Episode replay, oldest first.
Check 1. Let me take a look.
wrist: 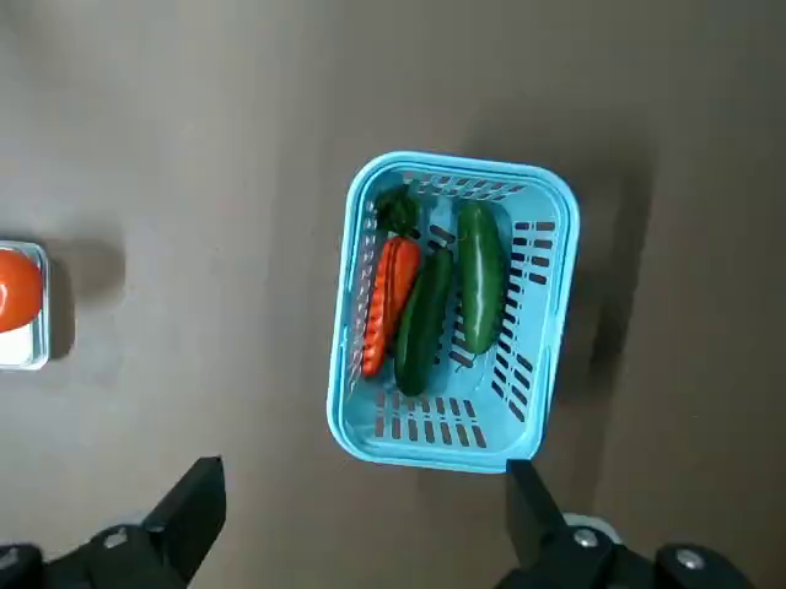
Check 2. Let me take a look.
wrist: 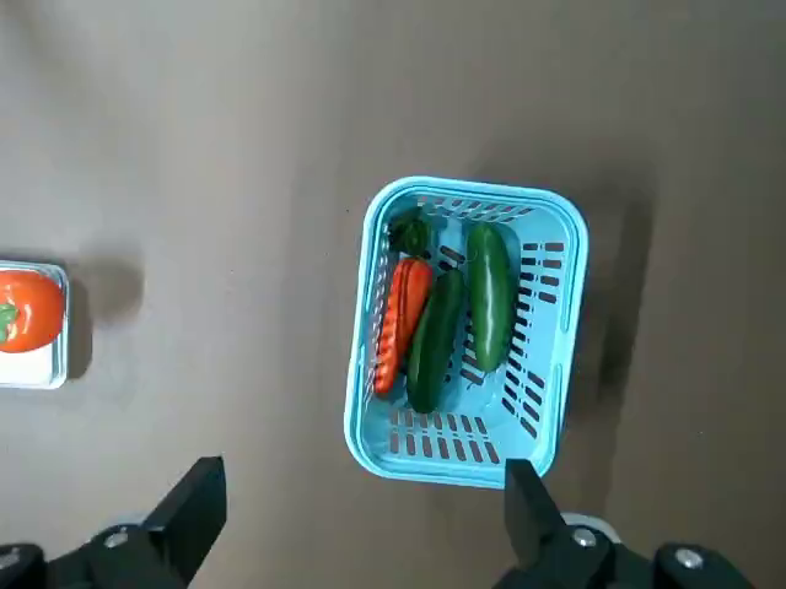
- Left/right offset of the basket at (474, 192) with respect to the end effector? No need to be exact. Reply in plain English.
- About 3 in right.
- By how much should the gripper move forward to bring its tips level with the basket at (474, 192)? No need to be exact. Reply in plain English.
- Around 11 in forward.
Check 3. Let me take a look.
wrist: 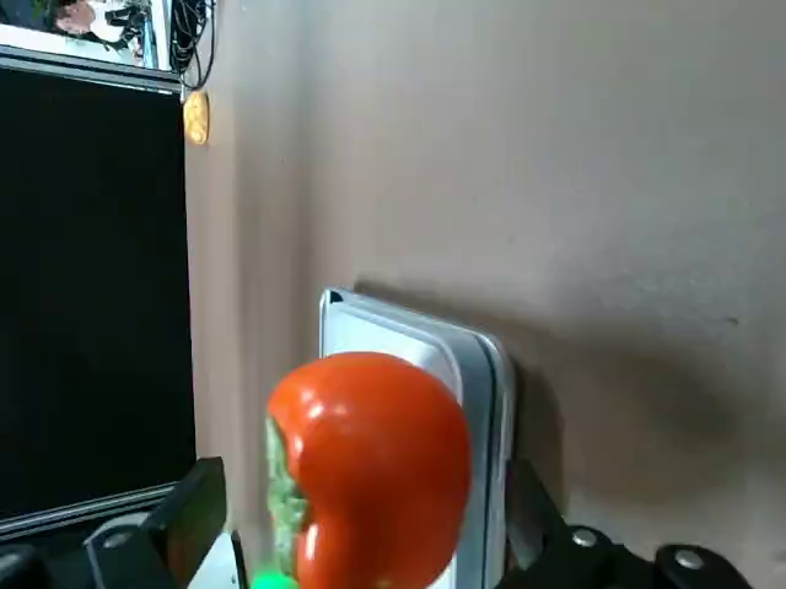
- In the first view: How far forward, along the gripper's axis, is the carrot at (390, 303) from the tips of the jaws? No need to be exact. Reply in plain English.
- The carrot at (390, 303) is 15 in ahead.
